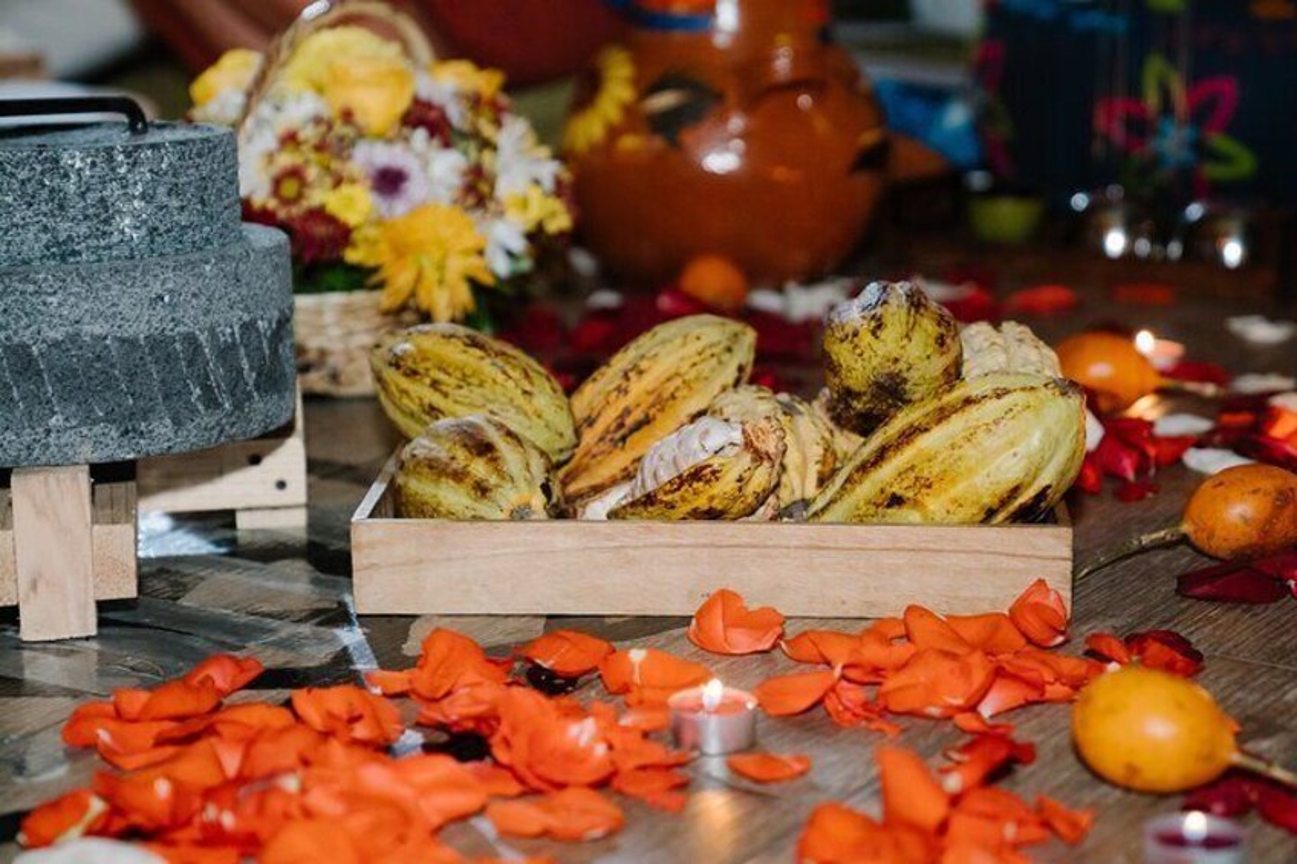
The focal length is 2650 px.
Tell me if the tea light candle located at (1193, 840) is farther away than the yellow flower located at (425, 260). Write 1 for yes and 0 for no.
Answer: 0
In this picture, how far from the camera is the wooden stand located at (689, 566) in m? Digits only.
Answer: 1.27
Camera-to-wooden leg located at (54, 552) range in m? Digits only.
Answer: 1.28
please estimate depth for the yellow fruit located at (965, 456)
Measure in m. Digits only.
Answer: 1.25
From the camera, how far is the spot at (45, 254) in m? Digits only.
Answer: 1.26
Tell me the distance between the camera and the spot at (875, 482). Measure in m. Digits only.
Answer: 1.26
